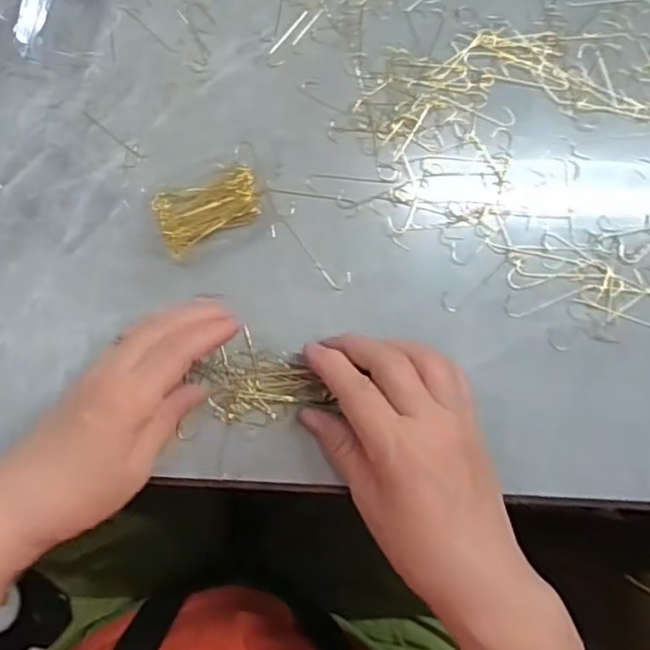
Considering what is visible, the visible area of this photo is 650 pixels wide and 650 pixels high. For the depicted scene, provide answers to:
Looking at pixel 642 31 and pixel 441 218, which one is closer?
pixel 441 218

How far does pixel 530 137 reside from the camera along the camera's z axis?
456 mm

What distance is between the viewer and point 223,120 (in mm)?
418

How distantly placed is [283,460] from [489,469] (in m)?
0.108

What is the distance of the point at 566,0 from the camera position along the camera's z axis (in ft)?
1.619

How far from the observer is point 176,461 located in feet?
1.207

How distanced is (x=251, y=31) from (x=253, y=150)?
4.02 inches

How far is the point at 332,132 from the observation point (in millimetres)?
432

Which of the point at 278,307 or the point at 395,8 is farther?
the point at 395,8

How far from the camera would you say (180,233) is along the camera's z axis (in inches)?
14.98

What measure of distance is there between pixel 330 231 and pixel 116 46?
0.695 ft

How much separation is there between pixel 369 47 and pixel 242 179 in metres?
0.155

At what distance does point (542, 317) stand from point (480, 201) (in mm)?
82

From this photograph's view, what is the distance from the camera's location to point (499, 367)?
1.346ft

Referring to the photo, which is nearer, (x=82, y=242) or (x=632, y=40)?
(x=82, y=242)

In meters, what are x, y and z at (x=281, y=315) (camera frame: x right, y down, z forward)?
(-0.031, -0.009, 0.405)

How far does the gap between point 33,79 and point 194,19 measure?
12.9 centimetres

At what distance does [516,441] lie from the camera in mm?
400

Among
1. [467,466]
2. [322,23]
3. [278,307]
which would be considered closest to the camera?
[467,466]

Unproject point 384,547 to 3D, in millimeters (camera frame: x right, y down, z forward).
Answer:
(25, 107, 355)

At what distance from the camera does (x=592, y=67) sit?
0.479 meters

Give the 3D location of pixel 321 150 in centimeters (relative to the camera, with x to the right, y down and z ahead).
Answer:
(-0.4, -12.3, 42.8)

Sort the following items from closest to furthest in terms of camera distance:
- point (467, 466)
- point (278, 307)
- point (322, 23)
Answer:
1. point (467, 466)
2. point (278, 307)
3. point (322, 23)
